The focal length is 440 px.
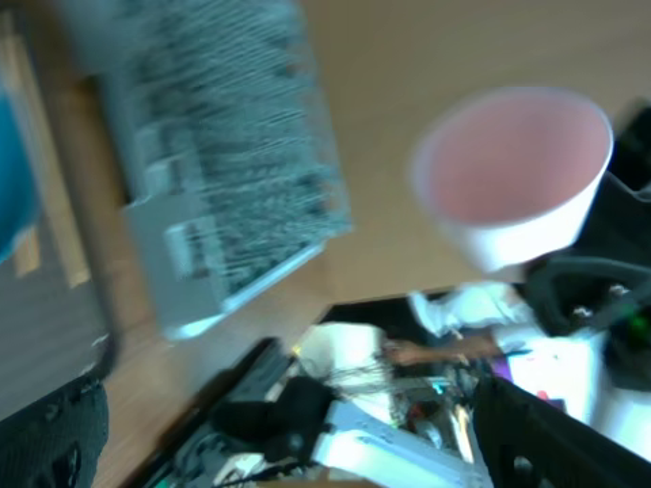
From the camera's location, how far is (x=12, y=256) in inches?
14.03

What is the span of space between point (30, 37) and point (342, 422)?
0.516m

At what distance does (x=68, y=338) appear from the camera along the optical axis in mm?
393

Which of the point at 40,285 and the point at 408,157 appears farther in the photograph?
the point at 408,157

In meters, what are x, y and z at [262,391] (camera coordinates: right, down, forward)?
(-0.095, 0.221, 0.655)

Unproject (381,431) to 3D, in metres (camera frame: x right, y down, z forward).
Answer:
(0.062, 0.211, 0.500)

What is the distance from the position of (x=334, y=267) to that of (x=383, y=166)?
10.55 inches

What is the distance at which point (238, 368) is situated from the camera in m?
0.641

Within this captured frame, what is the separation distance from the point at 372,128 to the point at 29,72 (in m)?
0.667

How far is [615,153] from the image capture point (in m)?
0.270

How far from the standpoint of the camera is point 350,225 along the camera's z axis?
102.1 cm

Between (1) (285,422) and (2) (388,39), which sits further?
(2) (388,39)

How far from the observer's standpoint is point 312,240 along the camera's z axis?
796 mm

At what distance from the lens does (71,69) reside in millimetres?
450

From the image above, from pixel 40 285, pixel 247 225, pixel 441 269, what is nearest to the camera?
pixel 40 285

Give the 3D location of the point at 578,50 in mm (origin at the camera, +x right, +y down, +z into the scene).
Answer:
(437, -336, 796)

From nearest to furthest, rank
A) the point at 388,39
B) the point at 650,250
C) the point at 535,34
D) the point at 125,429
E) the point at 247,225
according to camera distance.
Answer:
1. the point at 650,250
2. the point at 125,429
3. the point at 247,225
4. the point at 535,34
5. the point at 388,39

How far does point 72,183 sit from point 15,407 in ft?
0.698

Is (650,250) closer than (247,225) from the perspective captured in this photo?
Yes

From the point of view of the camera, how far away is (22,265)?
364mm

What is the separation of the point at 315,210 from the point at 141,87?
1.416 feet

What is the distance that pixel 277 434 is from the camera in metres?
0.495

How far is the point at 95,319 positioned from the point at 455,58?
0.770 meters
